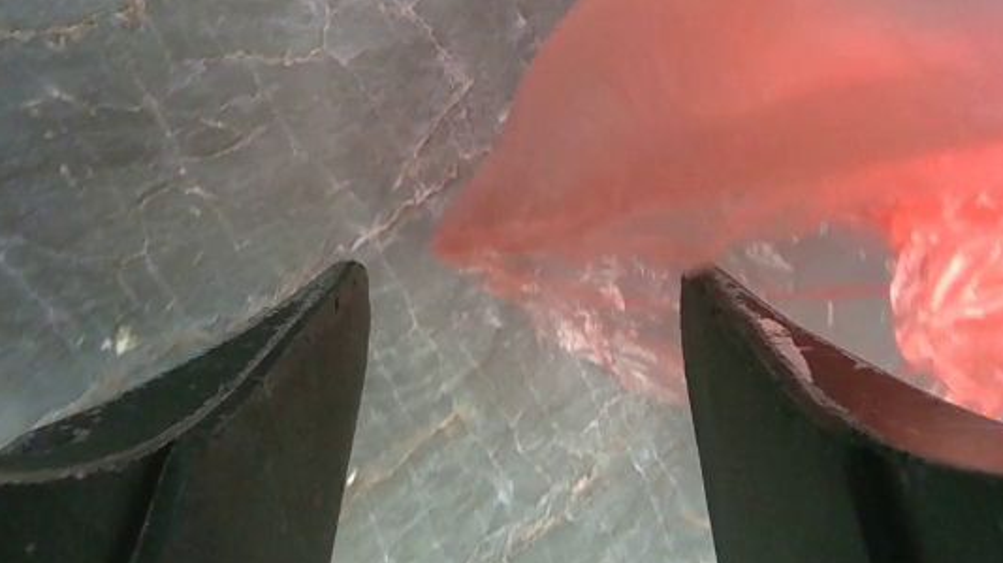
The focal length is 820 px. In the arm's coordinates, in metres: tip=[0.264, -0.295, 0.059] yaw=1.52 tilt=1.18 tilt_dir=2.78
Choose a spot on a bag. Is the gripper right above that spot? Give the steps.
Bag: pixel (588, 236)
Spot straight below the gripper: (396, 295)
Gap right in the image ≈ 0.012 m
Gap up in the image ≈ 0.010 m
Image right, in the arm's axes = (cos(yaw), sin(yaw)) = (cos(1.52), sin(1.52)) = (0.051, 0.999)
Image up, in the arm's axes = (-sin(yaw), cos(yaw)) = (-0.999, 0.051)
Move = gap right × image right + gap up × image up = 0.012 × (0.051, 0.999) + 0.010 × (-0.999, 0.051) = (-0.009, 0.012) m
Target = tip + move = (0.264, -0.295) + (-0.009, 0.012) = (0.255, -0.283) m
Length of the move = √((-0.009)² + 0.012²) = 0.015 m
Lined up (within 0.02 m)? 0.015 < 0.02, so yes
